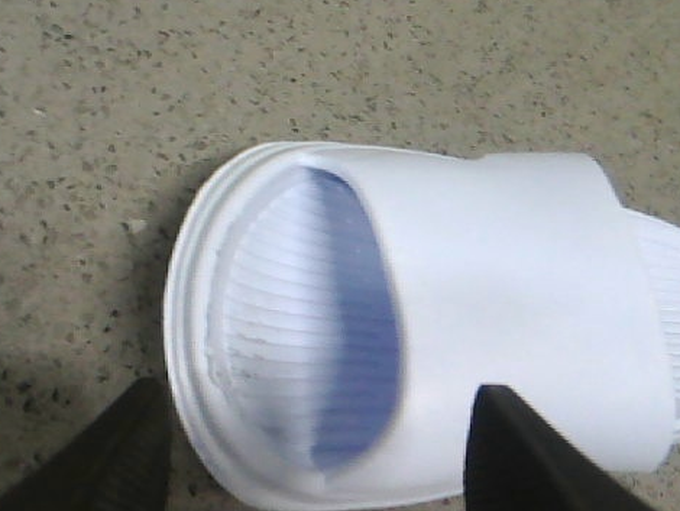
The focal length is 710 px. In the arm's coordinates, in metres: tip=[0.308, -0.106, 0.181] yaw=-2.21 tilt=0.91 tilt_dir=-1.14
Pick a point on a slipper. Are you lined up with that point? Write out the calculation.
Slipper: at (352, 287)
Spot straight below the gripper: (230, 448)
Offset right in the picture ≈ 0.031 m
Offset up in the picture ≈ 0.040 m
Picture right, in the arm's axes = (cos(yaw), sin(yaw)) = (cos(-2.21), sin(-2.21)) = (-0.597, -0.803)
Picture up, in the arm's axes = (-sin(yaw), cos(yaw)) = (0.803, -0.597)
Move = offset right × picture right + offset up × picture up = 0.031 × (-0.597, -0.803) + 0.040 × (0.803, -0.597) = (0.014, -0.049) m
Target = tip + move = (0.308, -0.106) + (0.014, -0.049) = (0.322, -0.155) m
Length of the move = √(0.014² + (-0.049)²) = 0.051 m
Lined up (within 0.02 m)? 0.051 ≥ 0.02, so no
